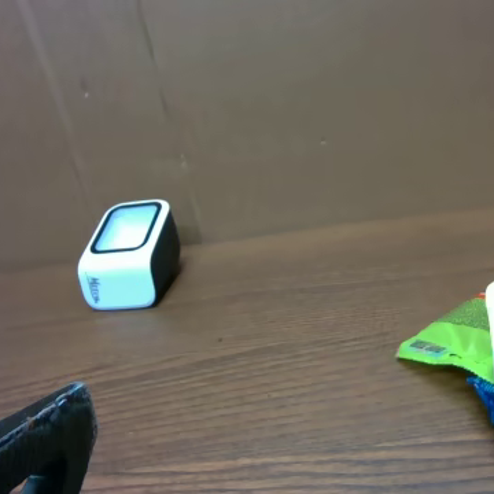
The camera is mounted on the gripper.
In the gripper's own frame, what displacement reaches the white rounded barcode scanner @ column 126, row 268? 20.1 centimeters to the left / 15.5 centimeters down / 36.1 centimeters forward.
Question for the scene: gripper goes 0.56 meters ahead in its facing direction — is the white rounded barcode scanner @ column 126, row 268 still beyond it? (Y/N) N.
